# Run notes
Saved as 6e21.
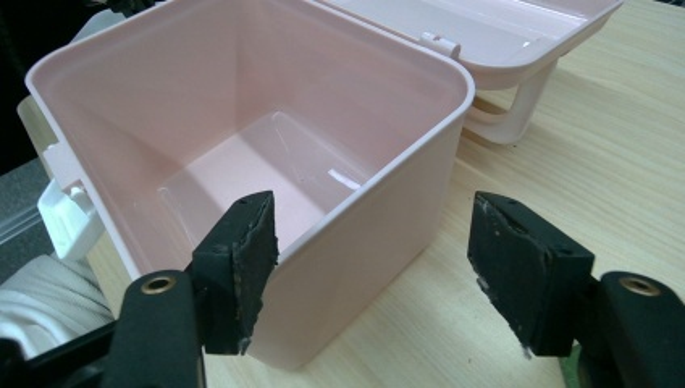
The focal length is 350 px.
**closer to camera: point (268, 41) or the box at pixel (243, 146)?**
Point (268, 41)

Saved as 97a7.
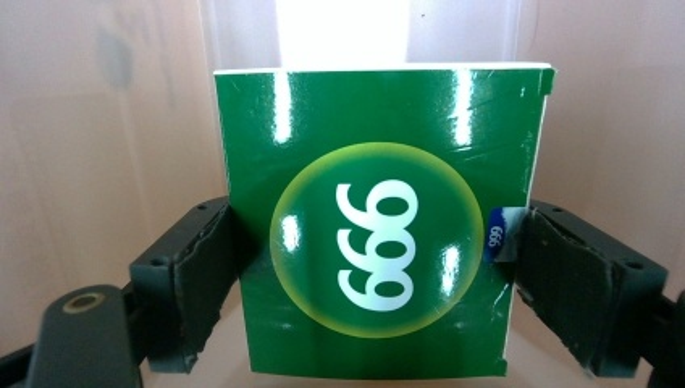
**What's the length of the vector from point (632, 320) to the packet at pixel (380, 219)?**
Approximately 5.1 cm

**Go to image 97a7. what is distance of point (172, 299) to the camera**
Approximately 6.5 cm

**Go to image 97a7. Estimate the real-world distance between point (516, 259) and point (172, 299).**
Approximately 7.9 cm

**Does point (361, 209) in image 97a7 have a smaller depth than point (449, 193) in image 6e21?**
Yes

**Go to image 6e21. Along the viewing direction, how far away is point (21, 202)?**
Approximately 115.9 cm

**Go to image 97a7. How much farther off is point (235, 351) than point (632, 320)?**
Approximately 15.3 cm

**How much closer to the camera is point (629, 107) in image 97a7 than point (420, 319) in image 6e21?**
5.2 cm

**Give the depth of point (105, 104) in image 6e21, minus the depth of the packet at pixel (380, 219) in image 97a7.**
15.9 cm

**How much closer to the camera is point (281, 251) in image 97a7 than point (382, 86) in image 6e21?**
12.3 cm

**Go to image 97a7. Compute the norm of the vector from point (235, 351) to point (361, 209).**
Approximately 17.6 cm

